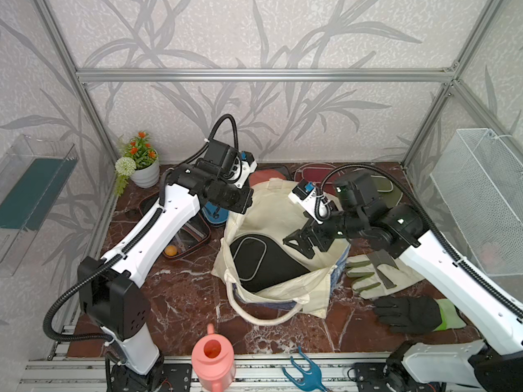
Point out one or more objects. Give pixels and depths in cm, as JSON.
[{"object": "black green gardening glove", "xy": [405, 315], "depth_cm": 83.9}]
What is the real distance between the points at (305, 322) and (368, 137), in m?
0.740
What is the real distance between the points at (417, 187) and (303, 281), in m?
0.780
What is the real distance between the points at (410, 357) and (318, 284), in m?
0.234
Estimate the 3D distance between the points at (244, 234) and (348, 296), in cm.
36.3
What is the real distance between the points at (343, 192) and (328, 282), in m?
0.292
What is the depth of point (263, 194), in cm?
84.5
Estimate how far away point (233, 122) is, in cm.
71.4
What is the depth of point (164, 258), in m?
0.953
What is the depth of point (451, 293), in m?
0.451
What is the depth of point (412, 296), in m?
0.894
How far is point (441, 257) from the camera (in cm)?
45.7
